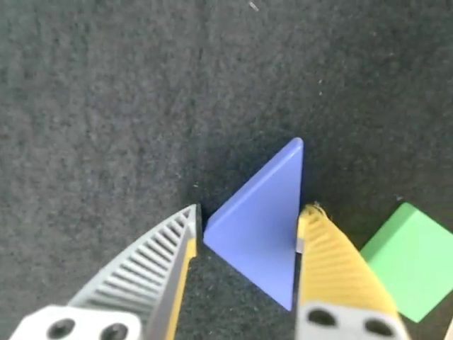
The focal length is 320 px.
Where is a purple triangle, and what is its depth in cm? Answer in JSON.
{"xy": [258, 227], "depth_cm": 11.1}
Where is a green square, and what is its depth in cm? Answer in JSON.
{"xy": [415, 258], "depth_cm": 11.2}
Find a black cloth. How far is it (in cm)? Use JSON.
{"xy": [106, 106], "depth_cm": 10.1}
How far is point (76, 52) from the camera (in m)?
0.096
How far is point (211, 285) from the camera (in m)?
0.124
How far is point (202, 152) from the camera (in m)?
0.106
